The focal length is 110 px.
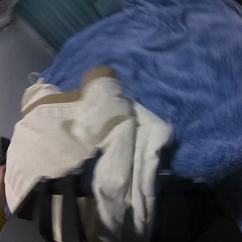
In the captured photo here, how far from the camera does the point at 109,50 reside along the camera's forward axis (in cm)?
26.7

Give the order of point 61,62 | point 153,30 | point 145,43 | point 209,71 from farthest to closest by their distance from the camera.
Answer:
point 61,62
point 153,30
point 145,43
point 209,71

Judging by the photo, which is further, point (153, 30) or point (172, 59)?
point (153, 30)

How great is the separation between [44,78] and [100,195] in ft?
3.129

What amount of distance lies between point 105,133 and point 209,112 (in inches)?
4.42

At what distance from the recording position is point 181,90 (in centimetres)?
12.8

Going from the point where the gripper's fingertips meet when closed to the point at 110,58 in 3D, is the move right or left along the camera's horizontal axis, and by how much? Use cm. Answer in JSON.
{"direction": "left", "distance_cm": 2.7}

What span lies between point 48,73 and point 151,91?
0.866 metres

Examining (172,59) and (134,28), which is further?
(134,28)

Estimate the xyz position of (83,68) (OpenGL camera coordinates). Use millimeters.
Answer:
(-127, 176, -345)

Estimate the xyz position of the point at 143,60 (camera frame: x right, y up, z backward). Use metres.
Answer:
(0.041, 0.112, -0.189)

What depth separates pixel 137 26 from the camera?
0.978 ft

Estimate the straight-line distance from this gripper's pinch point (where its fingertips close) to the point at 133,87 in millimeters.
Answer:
107

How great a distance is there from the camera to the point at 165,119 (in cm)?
12.4

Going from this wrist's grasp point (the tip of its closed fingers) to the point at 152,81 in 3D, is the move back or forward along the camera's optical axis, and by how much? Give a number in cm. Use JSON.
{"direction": "forward", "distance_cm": 3.6}

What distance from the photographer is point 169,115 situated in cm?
12.4

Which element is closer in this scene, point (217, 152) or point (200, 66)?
point (217, 152)

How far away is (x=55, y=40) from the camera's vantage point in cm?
156.0

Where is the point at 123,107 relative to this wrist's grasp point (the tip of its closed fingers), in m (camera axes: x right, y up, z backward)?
(0.000, 0.050, 0.021)

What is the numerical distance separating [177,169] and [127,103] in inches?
3.27

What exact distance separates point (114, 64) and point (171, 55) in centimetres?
12.2

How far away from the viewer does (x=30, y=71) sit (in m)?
1.422

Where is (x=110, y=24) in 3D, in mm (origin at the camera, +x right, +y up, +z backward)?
(-51, 448, -391)

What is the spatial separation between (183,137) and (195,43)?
0.583 ft

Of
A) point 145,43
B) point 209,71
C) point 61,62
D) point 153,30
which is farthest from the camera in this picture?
point 61,62

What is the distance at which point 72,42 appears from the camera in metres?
0.514

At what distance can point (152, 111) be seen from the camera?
139mm
